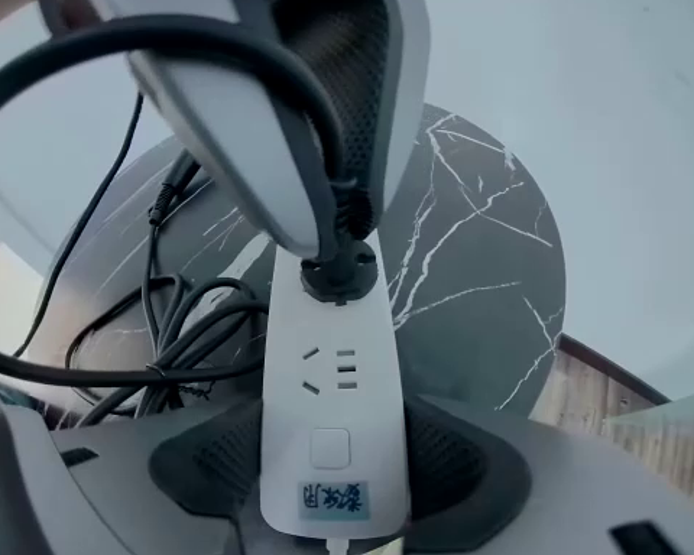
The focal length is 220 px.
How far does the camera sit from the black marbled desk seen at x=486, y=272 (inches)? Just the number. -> 5.6
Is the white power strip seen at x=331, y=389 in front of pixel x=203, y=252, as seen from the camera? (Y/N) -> Y.
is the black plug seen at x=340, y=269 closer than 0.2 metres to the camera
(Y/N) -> Y.
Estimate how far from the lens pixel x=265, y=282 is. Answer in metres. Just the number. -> 0.146
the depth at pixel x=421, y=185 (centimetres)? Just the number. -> 19.6
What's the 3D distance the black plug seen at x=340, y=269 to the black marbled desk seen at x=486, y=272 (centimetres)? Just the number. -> 11.4
